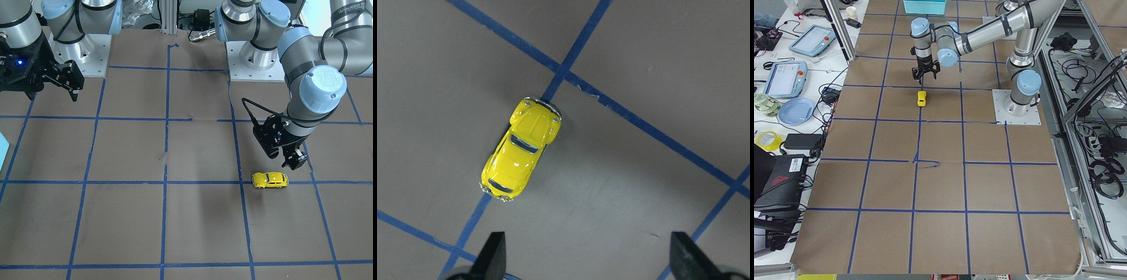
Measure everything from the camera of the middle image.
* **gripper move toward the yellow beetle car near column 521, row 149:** left: 5.4 cm, up: 3.8 cm, forward: 10.1 cm
